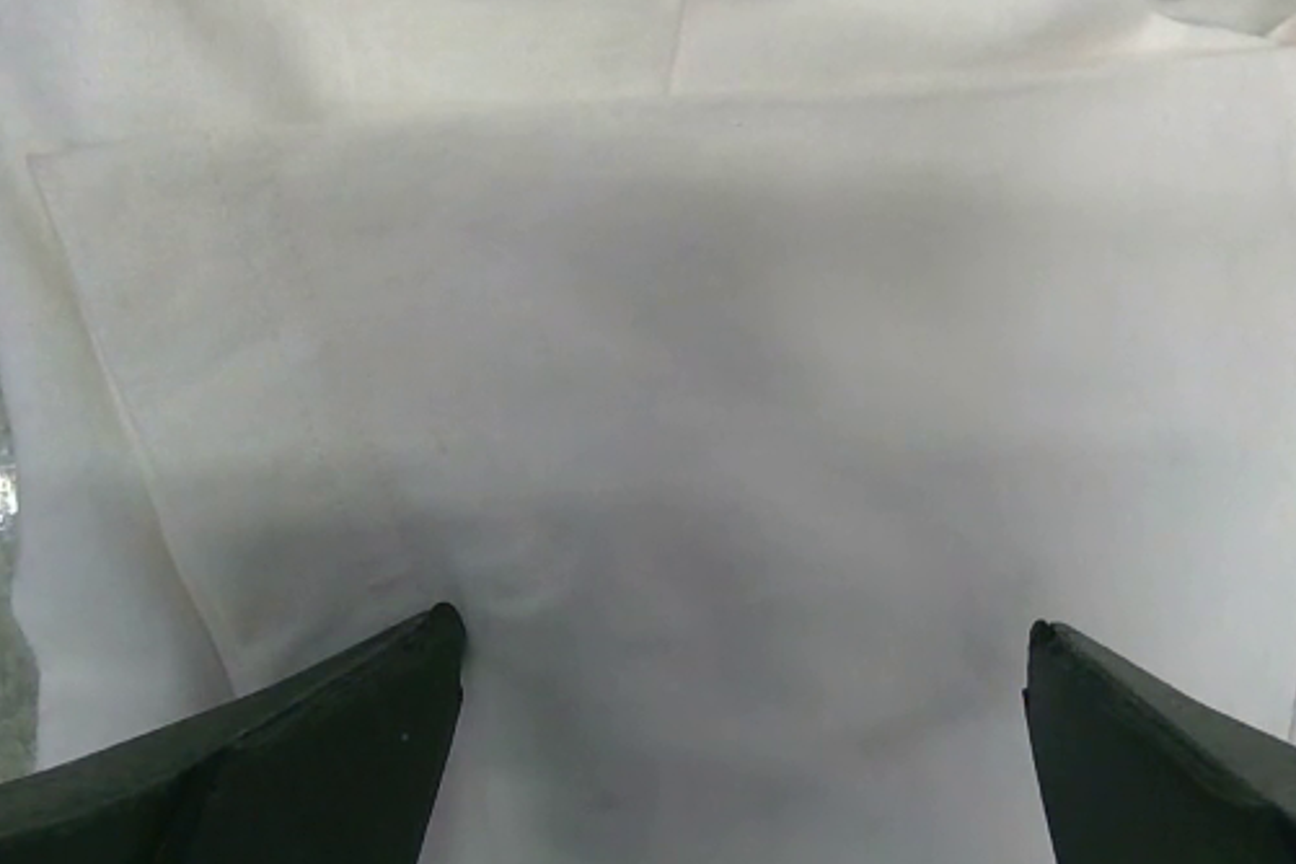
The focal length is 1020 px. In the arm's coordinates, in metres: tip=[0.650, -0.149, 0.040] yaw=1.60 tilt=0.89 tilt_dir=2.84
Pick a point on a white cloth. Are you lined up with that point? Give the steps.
White cloth: at (772, 298)
Spot straight below the gripper: (700, 621)
Gap right in the picture ≈ 0.011 m
Gap up in the picture ≈ 0.053 m
Picture right, in the arm's axes = (cos(yaw), sin(yaw)) = (cos(1.60), sin(1.60)) = (-0.029, 1.000)
Picture up, in the arm's axes = (-sin(yaw), cos(yaw)) = (-1.000, -0.029)
Move = gap right · picture right + gap up · picture up = 0.011 · (-0.029, 1.000) + 0.053 · (-1.000, -0.029) = (-0.053, 0.009) m
New position = tip + move = (0.650, -0.149) + (-0.053, 0.009) = (0.597, -0.140) m
Distance to move = √((-0.053)² + 0.009²) = 0.054 m
Lined up (within 0.02 m)? 0.054 ≥ 0.02, so no
